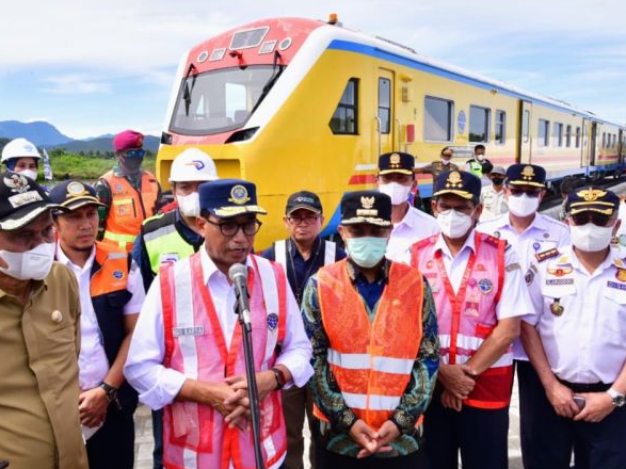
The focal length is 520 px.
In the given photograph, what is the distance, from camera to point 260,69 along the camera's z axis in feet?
21.4

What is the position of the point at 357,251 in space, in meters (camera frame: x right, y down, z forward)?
(0.19, 0.07, 2.28)

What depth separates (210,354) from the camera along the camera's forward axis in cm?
204

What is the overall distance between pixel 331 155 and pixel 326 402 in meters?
4.80

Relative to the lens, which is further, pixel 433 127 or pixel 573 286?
pixel 433 127

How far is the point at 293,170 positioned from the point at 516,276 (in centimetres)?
402

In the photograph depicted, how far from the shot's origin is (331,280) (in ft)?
7.69

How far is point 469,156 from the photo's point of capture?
33.0 feet

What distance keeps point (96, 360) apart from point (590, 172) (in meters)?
22.4

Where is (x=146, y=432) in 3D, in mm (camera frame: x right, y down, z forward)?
(-1253, 1486, 3929)

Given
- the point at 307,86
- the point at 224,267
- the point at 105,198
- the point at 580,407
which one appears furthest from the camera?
the point at 307,86

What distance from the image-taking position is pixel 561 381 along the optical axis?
2.67 m

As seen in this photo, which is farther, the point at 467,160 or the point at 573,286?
the point at 467,160

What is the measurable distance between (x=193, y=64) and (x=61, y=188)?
16.8 ft

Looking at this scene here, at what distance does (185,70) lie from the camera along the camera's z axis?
7.35 m

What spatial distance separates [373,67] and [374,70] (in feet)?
0.18

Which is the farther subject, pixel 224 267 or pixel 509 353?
pixel 509 353

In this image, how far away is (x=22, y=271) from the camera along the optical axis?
1.73 meters

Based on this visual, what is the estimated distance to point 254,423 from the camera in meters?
1.48

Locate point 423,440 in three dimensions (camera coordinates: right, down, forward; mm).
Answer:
(524, 977, 2522)

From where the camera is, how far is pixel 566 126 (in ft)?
55.7

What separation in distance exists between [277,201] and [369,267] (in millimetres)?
3966

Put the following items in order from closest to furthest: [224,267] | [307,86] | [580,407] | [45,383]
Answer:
[45,383], [224,267], [580,407], [307,86]
